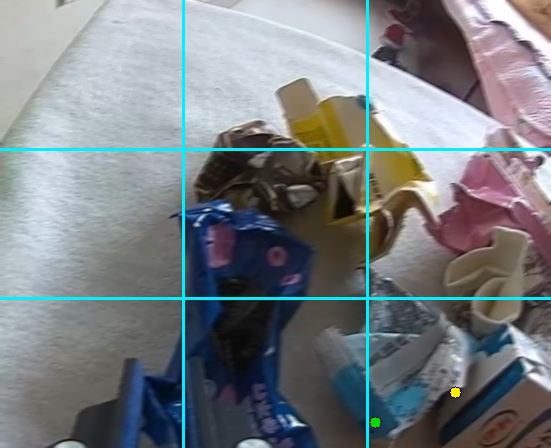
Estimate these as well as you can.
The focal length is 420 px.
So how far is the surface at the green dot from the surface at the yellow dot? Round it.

4 centimetres

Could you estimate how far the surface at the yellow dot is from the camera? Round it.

15 centimetres

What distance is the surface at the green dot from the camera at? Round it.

13 centimetres

